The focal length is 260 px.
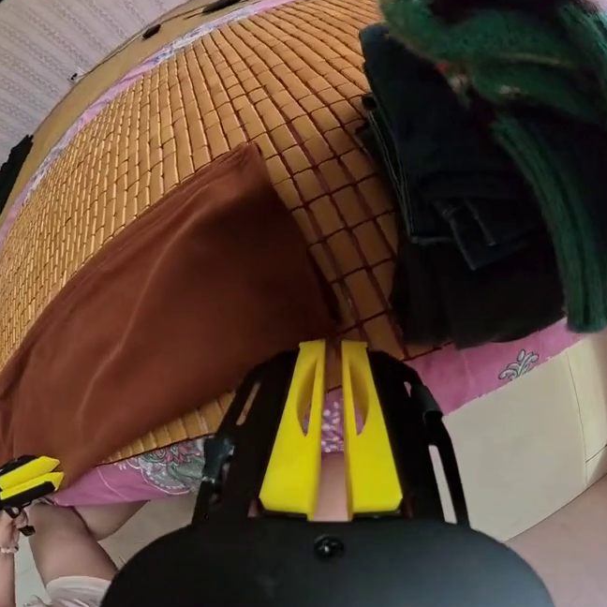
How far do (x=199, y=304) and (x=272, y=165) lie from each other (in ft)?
0.493

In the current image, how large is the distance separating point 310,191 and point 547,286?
7.66 inches

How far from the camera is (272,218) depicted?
8.74 inches

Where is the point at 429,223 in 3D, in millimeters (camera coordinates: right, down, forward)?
(64, -43, 124)

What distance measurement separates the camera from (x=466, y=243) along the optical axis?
11.1 cm

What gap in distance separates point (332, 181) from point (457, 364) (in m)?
0.185

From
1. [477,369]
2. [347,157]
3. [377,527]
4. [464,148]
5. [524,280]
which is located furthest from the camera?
[347,157]

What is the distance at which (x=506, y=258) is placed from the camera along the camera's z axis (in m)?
0.111

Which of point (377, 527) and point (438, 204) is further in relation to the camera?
point (438, 204)

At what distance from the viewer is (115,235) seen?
0.935 feet

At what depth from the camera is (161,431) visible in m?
0.222

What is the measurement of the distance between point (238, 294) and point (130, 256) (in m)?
0.154

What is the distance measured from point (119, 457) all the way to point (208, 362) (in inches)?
7.34

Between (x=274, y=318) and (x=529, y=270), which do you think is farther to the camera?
(x=274, y=318)

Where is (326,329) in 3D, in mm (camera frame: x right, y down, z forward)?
(17, 19, 194)

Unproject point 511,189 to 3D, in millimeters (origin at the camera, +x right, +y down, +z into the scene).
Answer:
(84, -51, 84)

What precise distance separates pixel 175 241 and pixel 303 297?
0.139 m

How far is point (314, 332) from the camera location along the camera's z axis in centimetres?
19.6

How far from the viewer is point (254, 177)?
0.779ft

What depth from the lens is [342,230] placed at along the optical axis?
211mm

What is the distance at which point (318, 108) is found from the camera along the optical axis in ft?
0.817

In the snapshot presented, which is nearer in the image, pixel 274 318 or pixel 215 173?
pixel 274 318

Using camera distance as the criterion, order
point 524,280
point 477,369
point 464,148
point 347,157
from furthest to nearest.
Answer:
point 347,157, point 477,369, point 524,280, point 464,148
